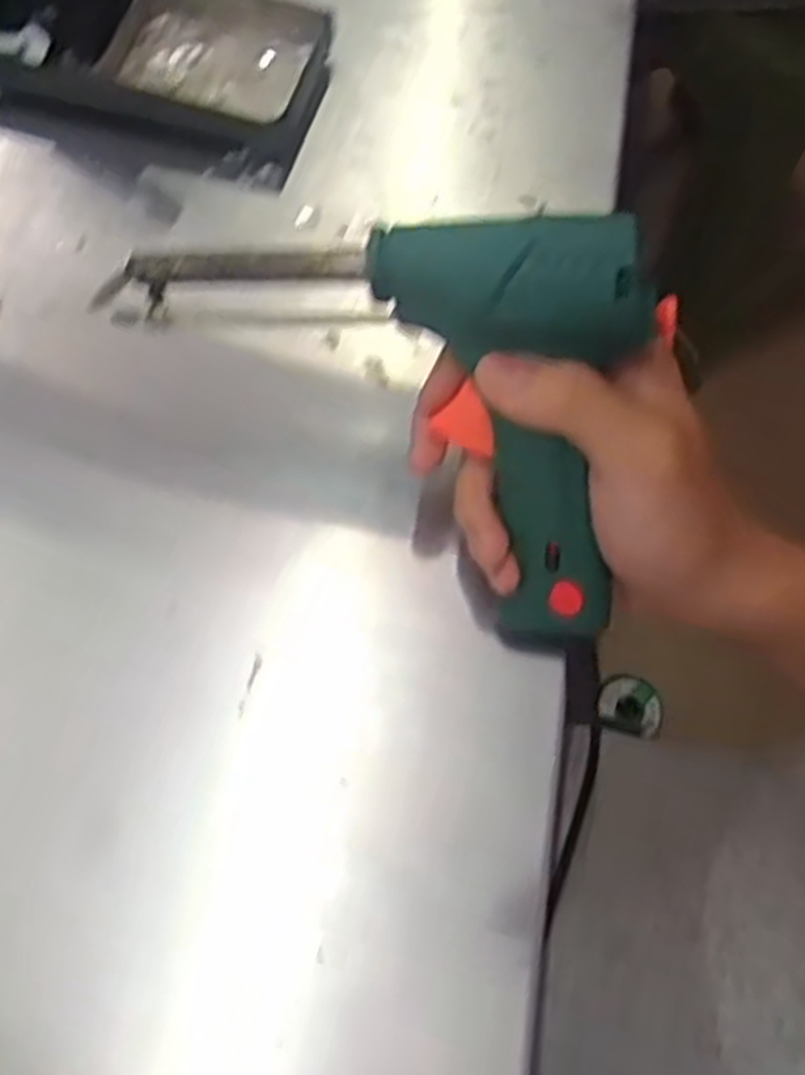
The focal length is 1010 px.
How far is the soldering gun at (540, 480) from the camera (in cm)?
34.9
